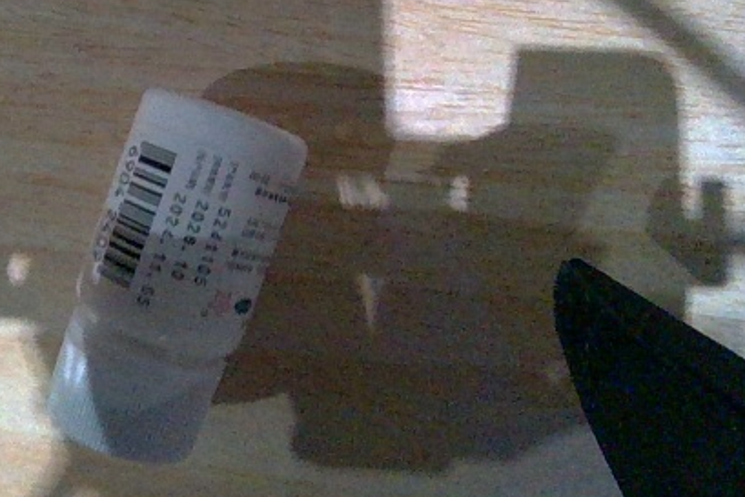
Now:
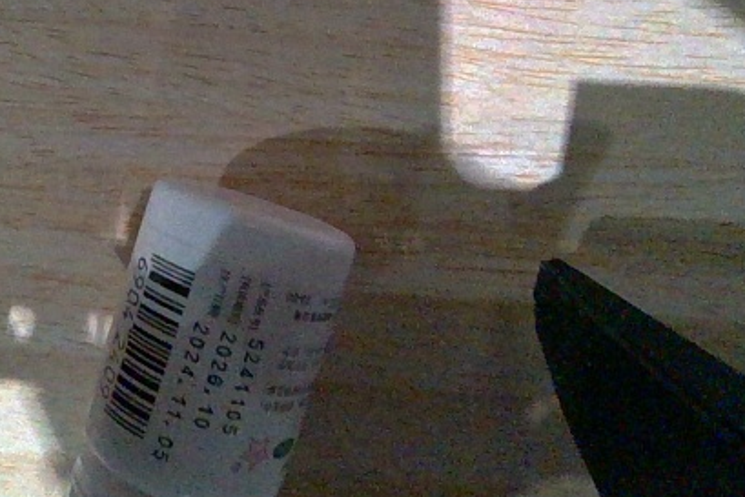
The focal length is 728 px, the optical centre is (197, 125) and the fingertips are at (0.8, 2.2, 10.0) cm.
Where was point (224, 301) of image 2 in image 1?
[200, 176]
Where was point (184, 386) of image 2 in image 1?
[165, 245]
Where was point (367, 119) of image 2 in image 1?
[322, 55]
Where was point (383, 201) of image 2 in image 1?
[335, 123]
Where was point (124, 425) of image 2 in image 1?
[114, 279]
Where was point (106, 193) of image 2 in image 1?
[100, 112]
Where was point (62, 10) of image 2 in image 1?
out of view
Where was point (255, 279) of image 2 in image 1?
[225, 159]
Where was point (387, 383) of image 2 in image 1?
[334, 274]
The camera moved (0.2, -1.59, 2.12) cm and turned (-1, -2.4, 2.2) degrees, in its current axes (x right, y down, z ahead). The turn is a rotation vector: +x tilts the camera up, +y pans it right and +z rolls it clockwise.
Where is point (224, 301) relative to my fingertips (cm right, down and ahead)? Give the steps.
In image 1: (200, 176)
Lens distortion: small
Corrected for the turn = (200, 176) rotated by (1, 2.4, -2.2) degrees = (232, 163)
Disparity in y = 163 - 301 = -138 px
Pixels from centre = 163 - 125 = 38 px
Depth = (focal length * move down - pixels from centre * move ahead) / disparity = (728 * (-1.59) - 38 * 2.12) / (-138) = (-1157.52 - 80.56) / (-138) = -1238.08 / (-138) = 9.0 cm
Right of the camera = (x - centre x) * depth / focal length = (224 - 197) * 9.0 / 728 = 0.3 cm
Down from the camera = (y - centre y) * depth / focal length = (301 - 125) * 9.0 / 728 = 2.2 cm
From the fingertips = (right, down, depth) - fingertips = (0.3, 2.2, 9.0) - (0.8, 2.2, 10.0) = (-0.5, 0.0, -1.0) cm
Between the fingers? yes
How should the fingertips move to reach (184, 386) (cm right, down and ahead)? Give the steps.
In image 1: (165, 245)
Lens distortion: small
Corrected for the turn = (165, 245) rotated by (1, 2.4, -2.2) degrees = (200, 232)
Disparity in y = 232 - 386 = -154 px
Pixels from centre = 232 - 125 = 107 px
Depth = (focal length * move down - pixels from centre * move ahead) / disparity = (728 * (-1.59) - 107 * 2.12) / (-154) = (-1157.52 - 226.84) / (-154) = -1384.36 / (-154) = 9.0 cm
Right of the camera = (x - centre x) * depth / focal length = (184 - 197) * 9.0 / 728 = -0.2 cm
Down from the camera = (y - centre y) * depth / focal length = (386 - 125) * 9.0 / 728 = 3.2 cm
From the fingertips = (right, down, depth) - fingertips = (-0.2, 3.2, 9.0) - (0.8, 2.2, 10.0) = (-1.0, 1.0, -1.0) cm
Between the fingers? yes
